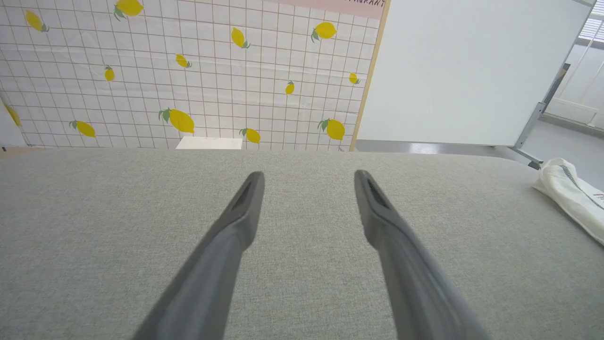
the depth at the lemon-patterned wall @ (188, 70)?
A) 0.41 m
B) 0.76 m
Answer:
B)
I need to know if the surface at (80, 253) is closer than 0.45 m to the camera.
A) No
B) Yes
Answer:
B)
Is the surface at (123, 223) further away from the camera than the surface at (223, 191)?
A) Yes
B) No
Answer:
B)
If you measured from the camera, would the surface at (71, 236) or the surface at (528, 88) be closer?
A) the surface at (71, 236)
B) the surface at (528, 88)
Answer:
A)
